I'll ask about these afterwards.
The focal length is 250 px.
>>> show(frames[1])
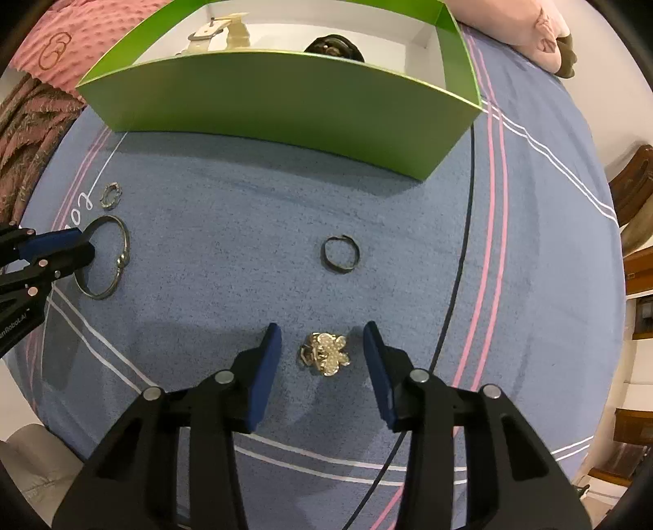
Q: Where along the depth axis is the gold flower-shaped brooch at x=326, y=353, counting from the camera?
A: Roughly 4.8 inches.
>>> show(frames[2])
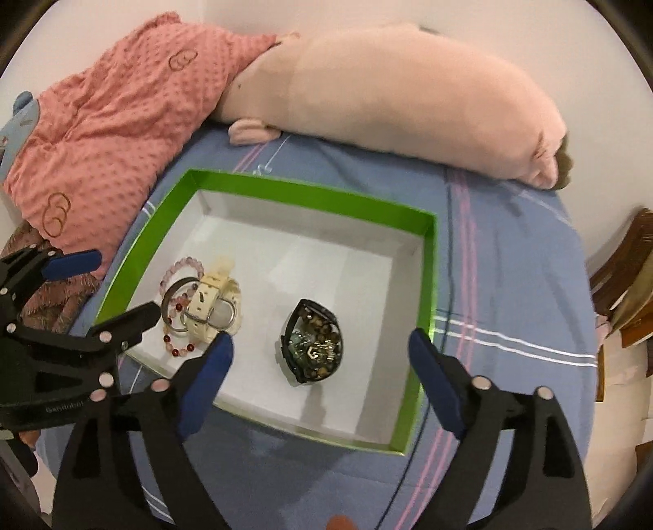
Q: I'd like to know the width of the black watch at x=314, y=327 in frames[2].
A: About 2.2 inches.
